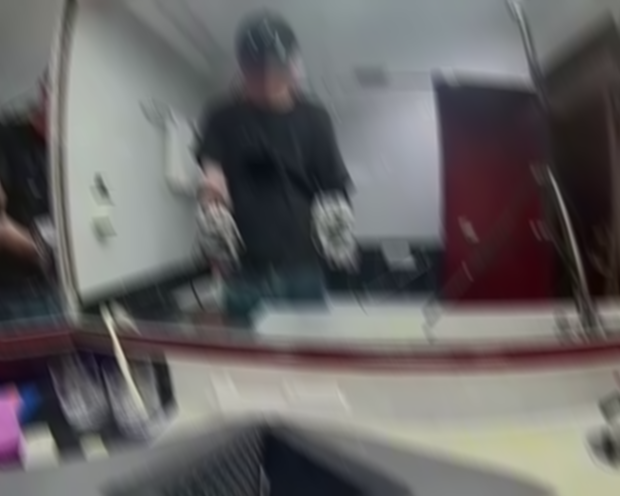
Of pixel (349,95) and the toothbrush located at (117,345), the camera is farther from pixel (349,95).
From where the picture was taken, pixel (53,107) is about 41 cm away.
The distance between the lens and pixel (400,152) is 238 cm.
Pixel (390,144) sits 238 cm from the camera.
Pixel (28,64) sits 108 cm from the camera.
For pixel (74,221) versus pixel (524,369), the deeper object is pixel (74,221).
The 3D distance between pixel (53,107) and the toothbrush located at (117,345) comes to 47 cm.
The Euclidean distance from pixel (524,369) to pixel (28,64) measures 240 cm.
